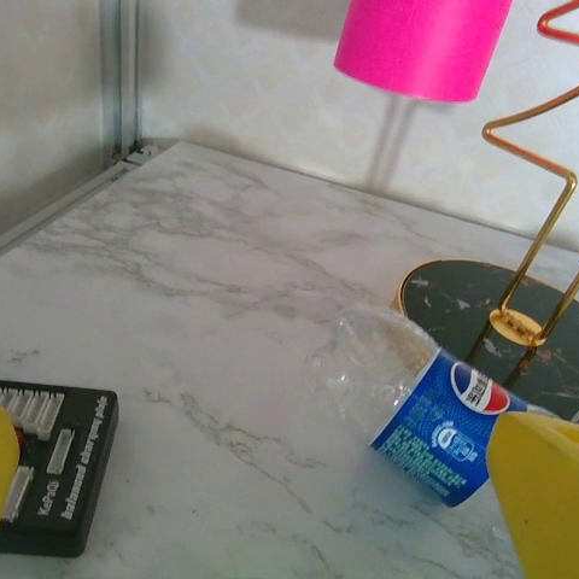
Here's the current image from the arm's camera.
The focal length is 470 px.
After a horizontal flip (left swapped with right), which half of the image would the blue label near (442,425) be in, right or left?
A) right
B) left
B
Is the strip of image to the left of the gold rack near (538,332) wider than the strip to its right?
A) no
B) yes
B
